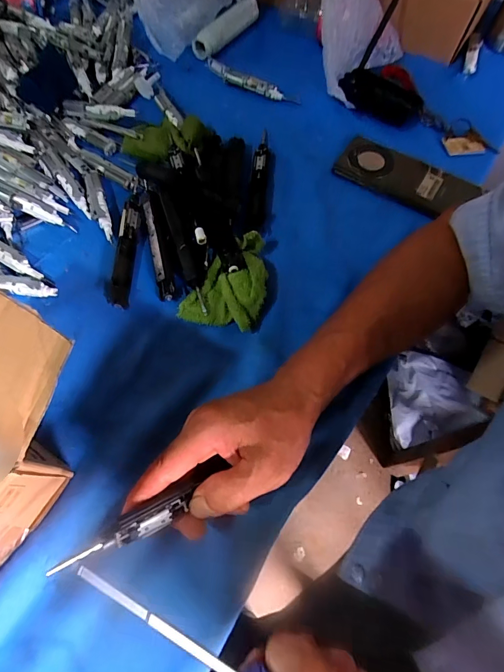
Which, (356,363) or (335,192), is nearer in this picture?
(356,363)

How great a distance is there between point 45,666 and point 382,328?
348 mm

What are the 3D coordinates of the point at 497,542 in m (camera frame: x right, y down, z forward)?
(0.201, 0.169, 0.328)

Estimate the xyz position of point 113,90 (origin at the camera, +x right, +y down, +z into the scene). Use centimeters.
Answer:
(-19.3, -34.1, 49.2)

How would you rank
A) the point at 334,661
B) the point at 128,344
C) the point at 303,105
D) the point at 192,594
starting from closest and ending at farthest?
the point at 334,661 < the point at 192,594 < the point at 128,344 < the point at 303,105

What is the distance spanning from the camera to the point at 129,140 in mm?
436

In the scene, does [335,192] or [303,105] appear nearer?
[335,192]

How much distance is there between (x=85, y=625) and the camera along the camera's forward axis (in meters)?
0.27

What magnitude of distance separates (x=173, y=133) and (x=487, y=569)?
539 millimetres

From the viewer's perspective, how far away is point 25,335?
0.764 ft

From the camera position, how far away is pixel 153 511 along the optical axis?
0.25 meters

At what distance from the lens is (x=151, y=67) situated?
1.722 ft

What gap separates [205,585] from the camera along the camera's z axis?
11.30 inches

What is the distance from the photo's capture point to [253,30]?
56.0cm

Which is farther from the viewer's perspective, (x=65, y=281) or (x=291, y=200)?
(x=291, y=200)

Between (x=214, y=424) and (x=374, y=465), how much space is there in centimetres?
78.4

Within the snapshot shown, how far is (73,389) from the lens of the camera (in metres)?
0.34

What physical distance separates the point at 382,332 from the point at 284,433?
122 mm

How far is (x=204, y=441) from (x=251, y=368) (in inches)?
4.25

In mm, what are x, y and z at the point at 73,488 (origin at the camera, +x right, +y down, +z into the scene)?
(-148, 125, 306)

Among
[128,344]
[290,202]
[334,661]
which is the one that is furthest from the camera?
[290,202]

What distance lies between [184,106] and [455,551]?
0.64 m

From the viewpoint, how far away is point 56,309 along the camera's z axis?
14.63 inches
